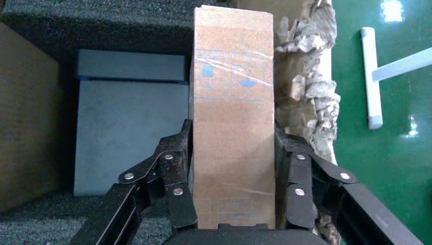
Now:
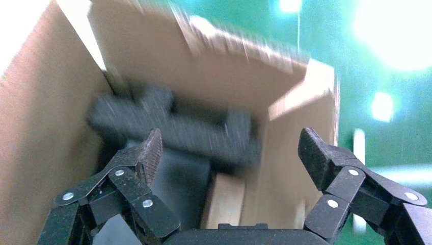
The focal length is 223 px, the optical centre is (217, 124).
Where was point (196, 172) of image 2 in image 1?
[169, 70]
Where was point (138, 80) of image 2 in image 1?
out of view
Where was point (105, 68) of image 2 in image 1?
out of view
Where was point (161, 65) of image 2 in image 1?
out of view
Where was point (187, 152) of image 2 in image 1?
[143, 35]
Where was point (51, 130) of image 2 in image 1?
out of view
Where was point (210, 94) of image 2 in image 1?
out of view
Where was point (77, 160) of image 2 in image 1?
[7, 70]
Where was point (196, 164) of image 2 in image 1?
[166, 59]
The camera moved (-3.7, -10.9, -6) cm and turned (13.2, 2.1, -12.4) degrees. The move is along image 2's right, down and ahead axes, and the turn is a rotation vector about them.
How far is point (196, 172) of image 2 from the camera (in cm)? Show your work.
In image 1: (169, 70)
Lens distortion: small
Without the rotation = (169, 70) rotated by (-13.2, -2.1, 12.4) degrees = (169, 112)
Shift in y = 112 - 172 = -60 px
Pixels from centre = 112 - 124 = -12 px
Depth = (focal length · move down - pixels from centre · move ahead) / shift = (223 · (-10.9) - (-12) · (-6)) / (-60) = (-2430.7 - 72) / (-60) = -2502.7 / (-60) = 41.7 cm
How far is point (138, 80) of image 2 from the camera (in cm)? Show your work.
In image 1: out of view, so can't triangulate
Depth ≈ 34.7 cm
